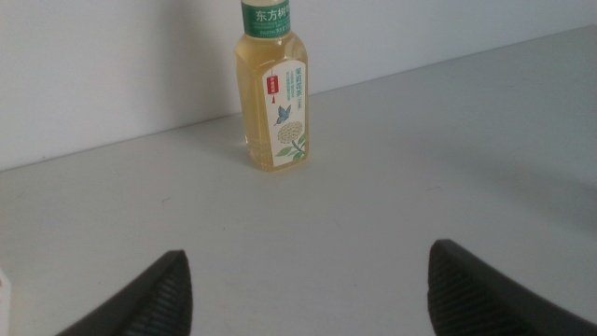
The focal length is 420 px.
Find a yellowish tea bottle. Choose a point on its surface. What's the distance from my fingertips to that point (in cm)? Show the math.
Where the fingertips would meet: pixel (316, 271), depth ~ 11.9 cm
Yellowish tea bottle: pixel (270, 51), depth ~ 36.9 cm
Ahead = object depth - fingertip depth = 36.9 - 11.9 = 25.0 cm
Right of the fingertips ~ -3.2 cm
Down from the fingertips ~ -13.2 cm
Straight-line distance = sqrt(ahead**2 + right**2 + down**2) = sqrt(25.0**2 + (-3.2)**2 + (-13.2)**2) = 28.5 cm
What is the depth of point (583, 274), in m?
0.35
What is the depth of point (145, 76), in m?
0.47
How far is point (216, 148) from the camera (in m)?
0.49
